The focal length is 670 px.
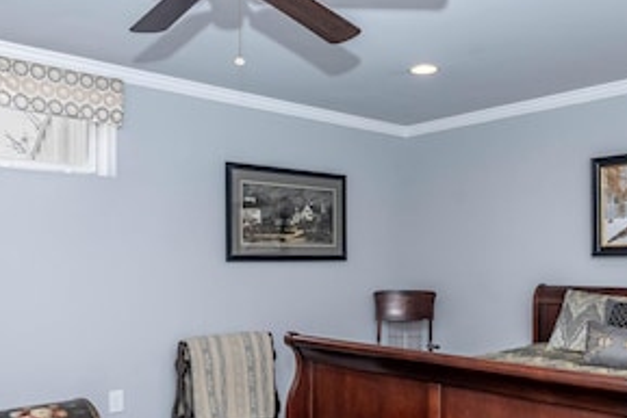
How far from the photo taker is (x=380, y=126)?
18.6ft

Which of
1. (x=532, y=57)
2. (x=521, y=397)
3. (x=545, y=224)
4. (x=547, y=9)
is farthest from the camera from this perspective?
(x=545, y=224)

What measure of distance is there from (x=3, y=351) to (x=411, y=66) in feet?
9.34

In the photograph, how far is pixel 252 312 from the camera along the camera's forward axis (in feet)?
15.7

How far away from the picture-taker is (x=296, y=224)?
16.6ft

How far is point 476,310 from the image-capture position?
5169 millimetres

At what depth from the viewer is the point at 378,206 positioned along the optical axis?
569 cm

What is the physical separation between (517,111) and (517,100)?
0.11 meters

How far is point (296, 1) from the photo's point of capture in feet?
7.28

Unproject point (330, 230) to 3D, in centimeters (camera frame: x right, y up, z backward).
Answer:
(15, -18, -529)

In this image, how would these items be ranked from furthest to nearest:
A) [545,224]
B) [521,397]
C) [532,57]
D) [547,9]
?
[545,224], [532,57], [547,9], [521,397]

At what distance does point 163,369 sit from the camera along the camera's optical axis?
432 cm

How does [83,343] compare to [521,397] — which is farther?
[83,343]

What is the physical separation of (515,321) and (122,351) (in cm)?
278

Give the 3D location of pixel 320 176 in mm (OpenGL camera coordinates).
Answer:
(59, 237, -5213)

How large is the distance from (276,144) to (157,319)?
1.56 metres

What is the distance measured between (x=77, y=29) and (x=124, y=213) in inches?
45.8

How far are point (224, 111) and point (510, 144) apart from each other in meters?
2.12

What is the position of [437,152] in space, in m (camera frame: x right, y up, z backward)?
(1.03, 0.45, -5.57)

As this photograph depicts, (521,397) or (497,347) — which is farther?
(497,347)

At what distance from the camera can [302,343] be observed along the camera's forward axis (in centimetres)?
310

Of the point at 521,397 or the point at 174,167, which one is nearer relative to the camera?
the point at 521,397

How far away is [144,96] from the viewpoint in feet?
14.4
